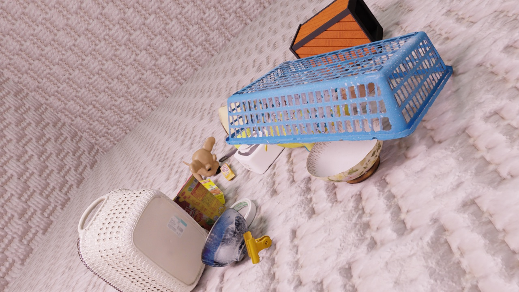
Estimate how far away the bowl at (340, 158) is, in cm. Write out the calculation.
Opposite edges: (306, 163), (380, 160)
Actual size ~ 12.4 cm
Size in the image = sqrt((380 - 306)**2 + (163 - 160)**2) = 74 px
Focal length ~ 370 px
Distance = focal length * actual size / size in the image = 370 * 12.4 / 74 = 62.0 cm
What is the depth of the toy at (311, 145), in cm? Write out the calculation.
Opposite edges: (266, 150), (347, 105)
Actual size ~ 19.7 cm
Size in the image = sqrt((347 - 266)**2 + (150 - 105)**2) = 93 px
Distance = focal length * actual size / size in the image = 370 * 19.7 / 93 = 78.4 cm
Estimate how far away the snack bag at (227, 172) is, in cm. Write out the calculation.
Opposite edges: (222, 165), (232, 179)
Actual size ~ 4.6 cm
Size in the image = sqrt((232 - 222)**2 + (179 - 165)**2) = 17 px
Distance = focal length * actual size / size in the image = 370 * 4.6 / 17 = 100.1 cm
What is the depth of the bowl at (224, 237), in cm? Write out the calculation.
Opposite edges: (226, 209), (226, 266)
Actual size ~ 10.4 cm
Size in the image = 266 - 209 = 57 px
Distance = focal length * actual size / size in the image = 370 * 10.4 / 57 = 67.5 cm
